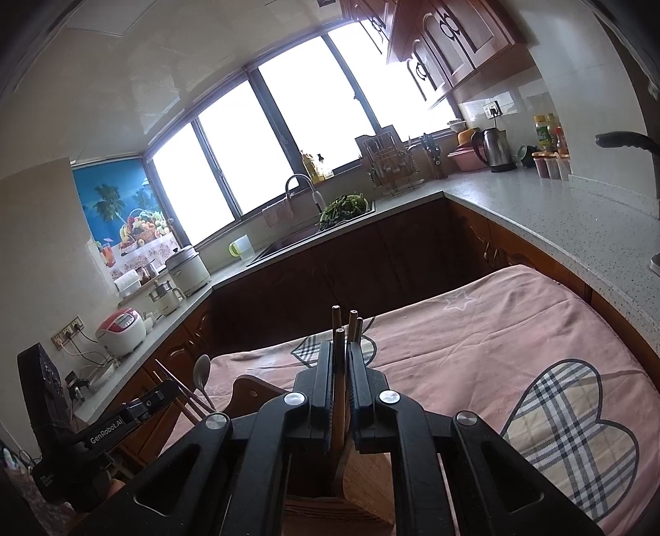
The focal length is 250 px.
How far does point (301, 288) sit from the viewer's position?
137.1 centimetres

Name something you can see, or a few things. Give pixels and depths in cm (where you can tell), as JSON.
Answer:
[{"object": "grey counter", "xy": [578, 214]}, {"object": "rice cooker", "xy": [122, 328], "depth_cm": 91.8}, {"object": "spoon", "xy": [202, 369], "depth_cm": 21.3}]

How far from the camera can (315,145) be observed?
5.624 feet

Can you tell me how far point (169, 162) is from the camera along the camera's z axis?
1861mm

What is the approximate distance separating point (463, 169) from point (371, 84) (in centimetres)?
95.1

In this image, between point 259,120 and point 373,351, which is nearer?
point 373,351

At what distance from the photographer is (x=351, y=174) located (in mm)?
1580

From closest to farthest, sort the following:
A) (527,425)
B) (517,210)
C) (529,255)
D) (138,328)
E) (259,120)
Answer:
1. (527,425)
2. (529,255)
3. (517,210)
4. (138,328)
5. (259,120)

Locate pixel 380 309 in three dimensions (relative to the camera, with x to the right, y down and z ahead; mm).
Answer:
(245, 144, 1363)

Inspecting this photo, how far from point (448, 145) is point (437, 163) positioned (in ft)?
0.73

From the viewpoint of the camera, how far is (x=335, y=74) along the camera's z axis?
57.16 inches

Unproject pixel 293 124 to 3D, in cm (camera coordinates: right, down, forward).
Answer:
(-32.5, -122.1, 166.6)

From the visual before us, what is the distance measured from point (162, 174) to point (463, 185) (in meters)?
2.55

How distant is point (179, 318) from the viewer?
1.15 m

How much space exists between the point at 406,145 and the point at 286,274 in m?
1.06

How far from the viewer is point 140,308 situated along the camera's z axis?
1.35 m

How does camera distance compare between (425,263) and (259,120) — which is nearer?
(425,263)

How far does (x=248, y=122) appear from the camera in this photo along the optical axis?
1.68 meters
